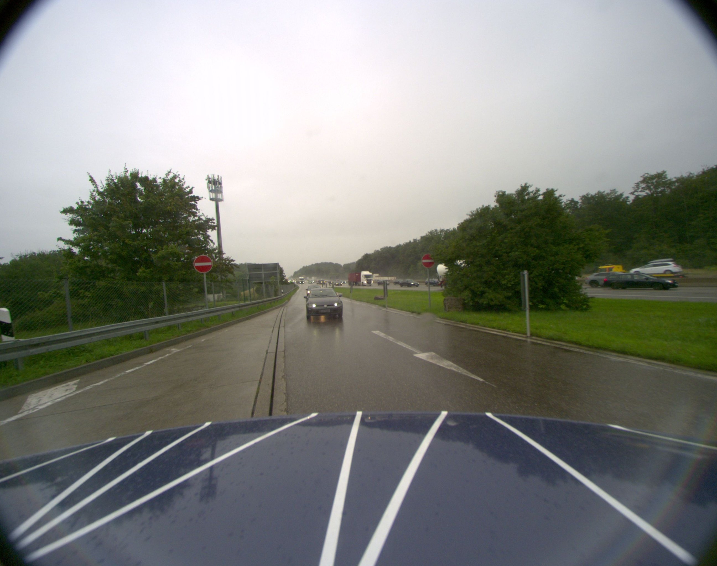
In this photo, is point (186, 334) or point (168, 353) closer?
point (168, 353)

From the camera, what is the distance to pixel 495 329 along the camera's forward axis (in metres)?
7.75

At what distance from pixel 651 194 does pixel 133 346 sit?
106336mm

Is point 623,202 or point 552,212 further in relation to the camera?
point 623,202

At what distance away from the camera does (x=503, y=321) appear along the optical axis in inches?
345

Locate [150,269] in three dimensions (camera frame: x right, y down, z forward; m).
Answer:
(-11.62, -0.91, 13.97)

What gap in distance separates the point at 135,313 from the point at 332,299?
1080 cm

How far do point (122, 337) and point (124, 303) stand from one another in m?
11.0

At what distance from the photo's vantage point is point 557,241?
1151cm

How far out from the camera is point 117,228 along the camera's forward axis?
12.7 m

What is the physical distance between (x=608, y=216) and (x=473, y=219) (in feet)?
335

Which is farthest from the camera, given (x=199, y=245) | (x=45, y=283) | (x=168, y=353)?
(x=45, y=283)

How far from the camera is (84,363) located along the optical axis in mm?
5414

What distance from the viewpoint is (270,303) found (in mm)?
20302

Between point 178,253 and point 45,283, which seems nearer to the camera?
point 178,253

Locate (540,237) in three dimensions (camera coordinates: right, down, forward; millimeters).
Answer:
(6878, -1823, 9587)

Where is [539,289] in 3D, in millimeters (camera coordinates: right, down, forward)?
(6730, 137, 9414)

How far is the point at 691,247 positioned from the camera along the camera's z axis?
180 ft

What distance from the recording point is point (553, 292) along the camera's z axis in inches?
390

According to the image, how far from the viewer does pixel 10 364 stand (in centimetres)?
416

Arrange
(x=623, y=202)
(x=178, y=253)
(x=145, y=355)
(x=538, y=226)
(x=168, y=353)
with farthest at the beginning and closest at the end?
(x=623, y=202)
(x=178, y=253)
(x=538, y=226)
(x=168, y=353)
(x=145, y=355)

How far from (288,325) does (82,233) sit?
13.2m

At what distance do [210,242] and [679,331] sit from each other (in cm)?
2192
